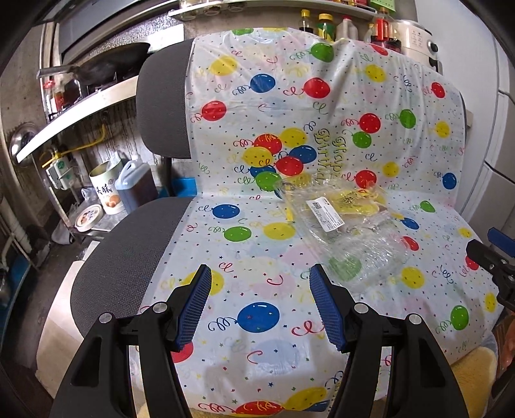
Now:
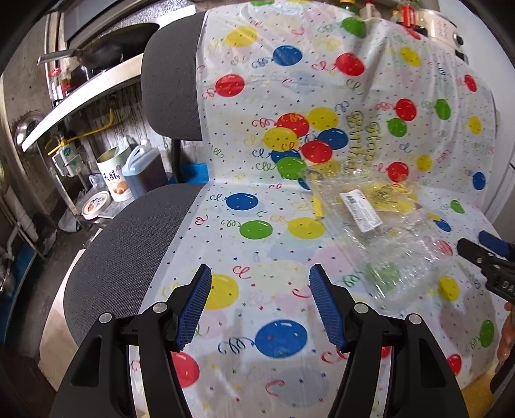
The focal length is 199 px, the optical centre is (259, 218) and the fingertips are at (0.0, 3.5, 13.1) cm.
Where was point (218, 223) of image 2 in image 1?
[206, 229]
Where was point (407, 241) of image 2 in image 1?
[369, 238]
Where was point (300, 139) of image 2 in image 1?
[275, 156]
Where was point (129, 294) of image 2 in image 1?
[129, 293]
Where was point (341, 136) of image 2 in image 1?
[310, 151]
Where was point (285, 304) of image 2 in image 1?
[261, 290]
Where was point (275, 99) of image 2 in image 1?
[252, 122]
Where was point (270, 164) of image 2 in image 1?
[249, 178]
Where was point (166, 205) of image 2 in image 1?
[160, 216]
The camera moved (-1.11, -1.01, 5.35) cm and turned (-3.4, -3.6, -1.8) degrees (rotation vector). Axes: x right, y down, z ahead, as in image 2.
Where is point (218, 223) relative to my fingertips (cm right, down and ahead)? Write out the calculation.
Same point in image 1: (206, 229)
Lens distortion: small
Corrected for the turn = (206, 229) rotated by (3.4, 3.6, 1.8) degrees = (219, 216)
Parallax in y = 216 − 223 = -7 px, too small to triangulate
Depth by eye ≈ 27.8 cm
Right of the camera = (x − centre x) × depth ÷ focal length = (218 − 259) × 27.8 ÷ 199 = -5.7 cm
Down from the camera = (y − centre y) × depth ÷ focal length = (223 − 218) × 27.8 ÷ 199 = 0.7 cm
Offset = (right, down, depth) − fingertips = (-5.7, 0.7, 27.8) − (0.0, 3.5, 13.1) = (-5.7, -2.8, 14.7) cm
Between the fingers? no
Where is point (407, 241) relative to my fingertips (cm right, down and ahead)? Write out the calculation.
Same point in image 1: (369, 238)
Lens distortion: too large to triangulate
Depth by eye ≈ 21.2 cm
Right of the camera ≈ 19.9 cm
Down from the camera ≈ 3.0 cm
Offset = (right, down, depth) − fingertips = (19.9, 3.0, 21.2) − (0.0, 3.5, 13.1) = (19.9, -0.5, 8.1) cm
Between the fingers? no
